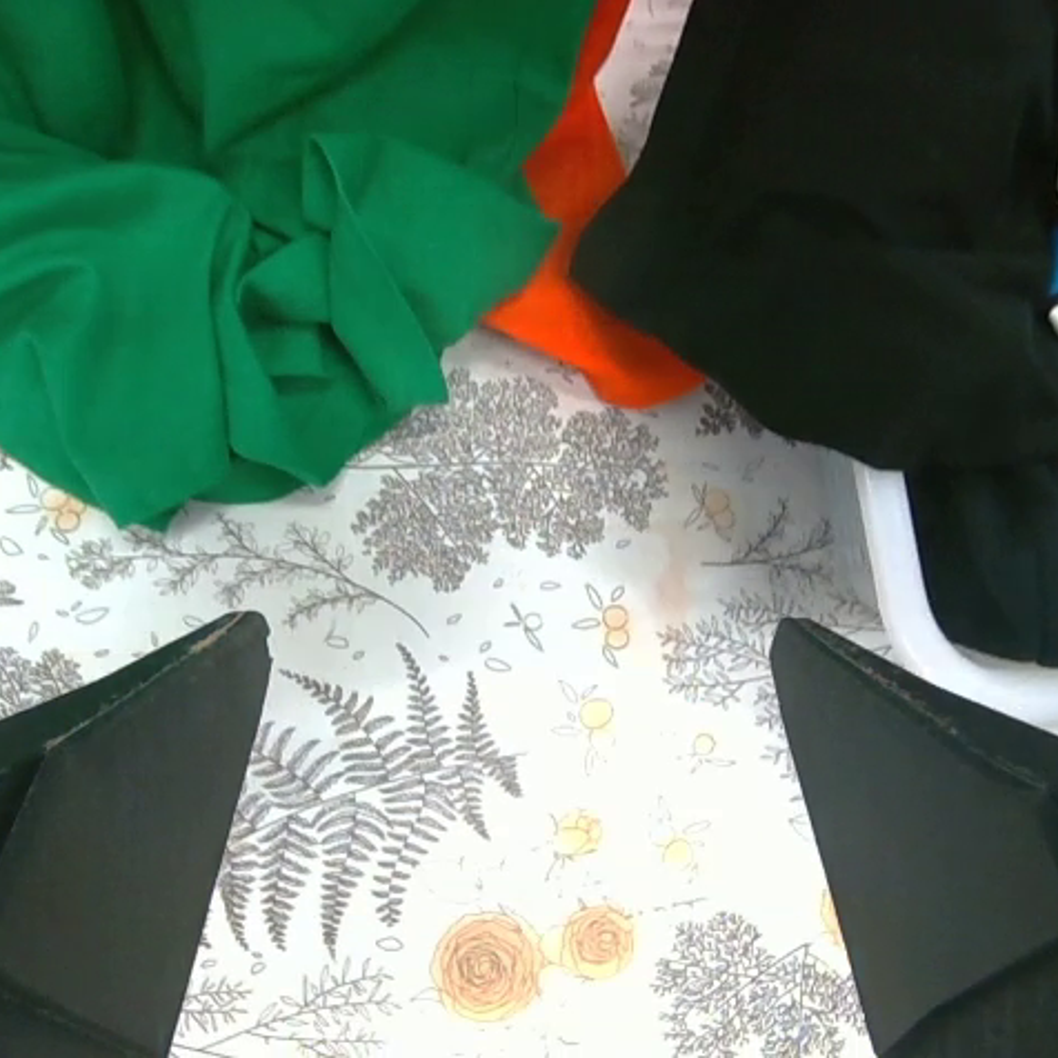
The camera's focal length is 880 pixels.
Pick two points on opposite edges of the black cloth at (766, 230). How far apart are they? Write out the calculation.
Real size: about 14.1 cm
Edge pixels: (587, 230), (1047, 230)
Size in the image = 1047 - 587 = 460 px
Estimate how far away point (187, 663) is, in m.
0.118
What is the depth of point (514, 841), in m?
0.318
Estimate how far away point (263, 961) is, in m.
0.304
